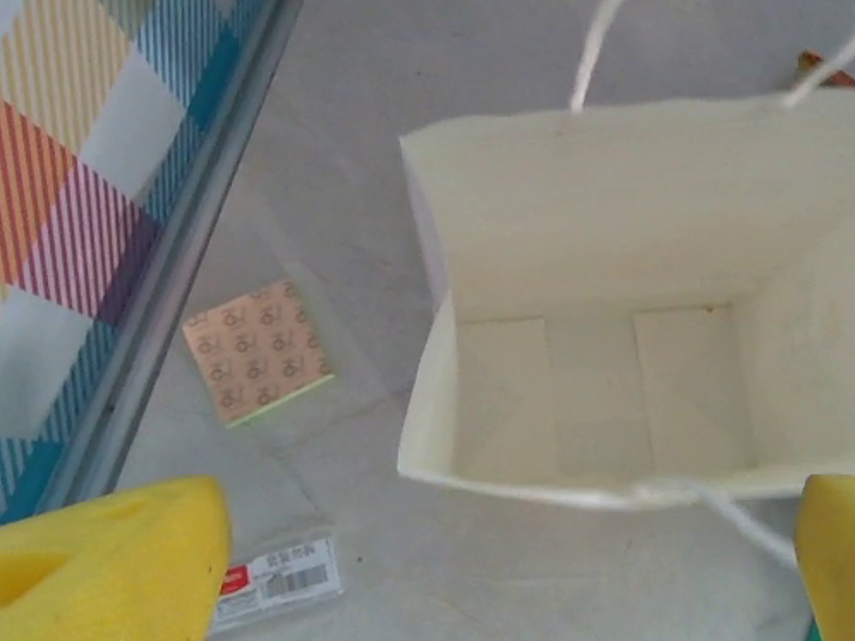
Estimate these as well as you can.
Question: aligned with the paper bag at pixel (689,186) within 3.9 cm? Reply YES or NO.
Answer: NO

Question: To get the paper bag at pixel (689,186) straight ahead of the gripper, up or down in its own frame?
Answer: down

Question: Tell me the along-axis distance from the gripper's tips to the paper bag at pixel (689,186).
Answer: 20.6 cm

